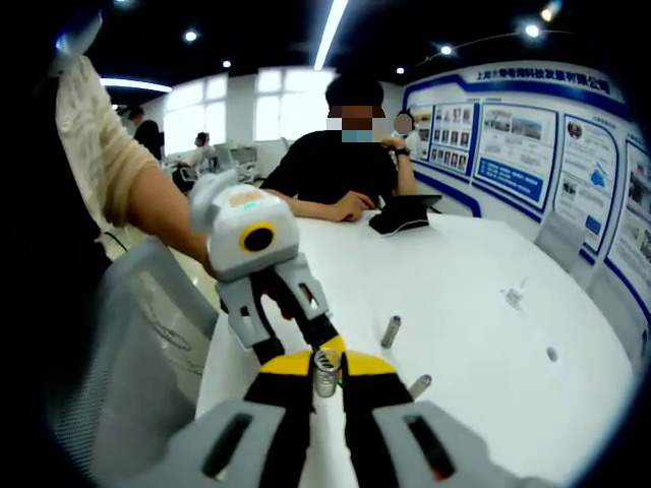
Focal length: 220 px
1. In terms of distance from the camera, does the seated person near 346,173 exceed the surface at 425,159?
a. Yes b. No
b
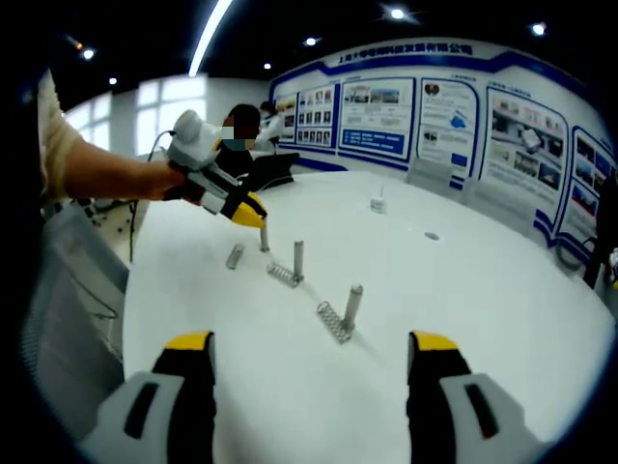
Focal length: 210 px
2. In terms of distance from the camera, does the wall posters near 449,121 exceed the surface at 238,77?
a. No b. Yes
a
